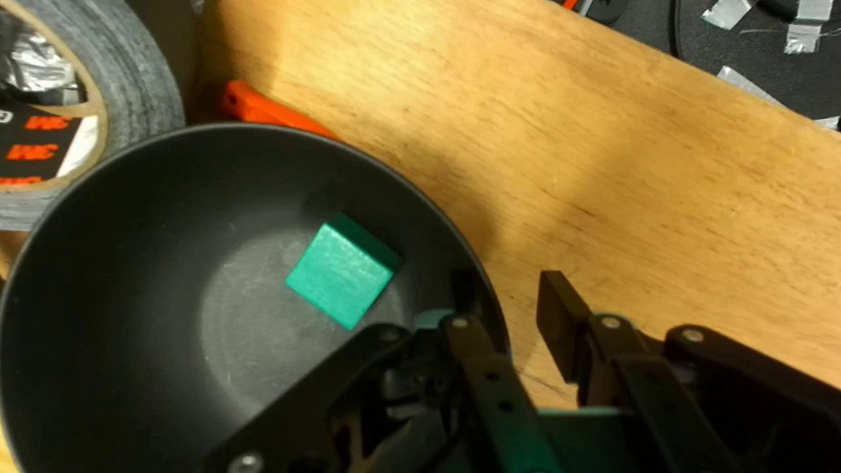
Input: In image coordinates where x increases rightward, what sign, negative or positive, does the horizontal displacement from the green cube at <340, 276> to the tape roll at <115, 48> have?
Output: negative
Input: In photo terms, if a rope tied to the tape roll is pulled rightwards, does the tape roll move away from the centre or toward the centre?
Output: toward the centre
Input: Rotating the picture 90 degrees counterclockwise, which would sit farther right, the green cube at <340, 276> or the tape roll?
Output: the green cube
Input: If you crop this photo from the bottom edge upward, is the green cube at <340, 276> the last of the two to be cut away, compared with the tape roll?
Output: no
